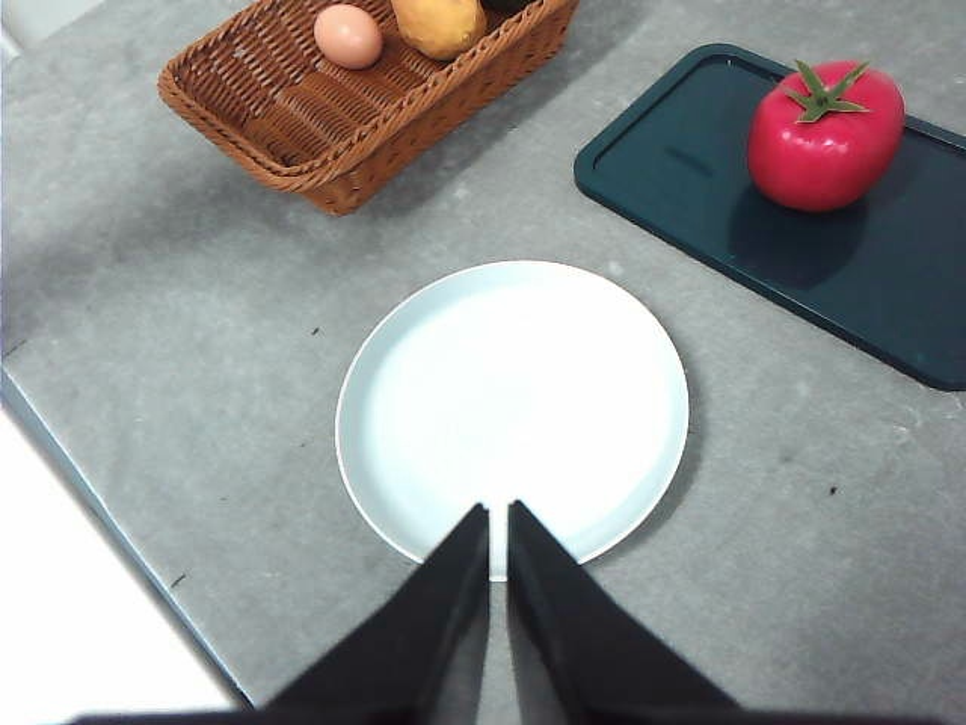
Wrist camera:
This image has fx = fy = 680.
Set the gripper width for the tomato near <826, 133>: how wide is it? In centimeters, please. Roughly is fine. roughly 7 cm
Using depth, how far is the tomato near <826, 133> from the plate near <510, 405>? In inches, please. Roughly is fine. roughly 9 in
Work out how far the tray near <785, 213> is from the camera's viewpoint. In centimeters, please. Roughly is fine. roughly 41 cm
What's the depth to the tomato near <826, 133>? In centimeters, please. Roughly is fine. roughly 35 cm
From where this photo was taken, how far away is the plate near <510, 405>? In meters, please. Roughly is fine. roughly 0.37 m
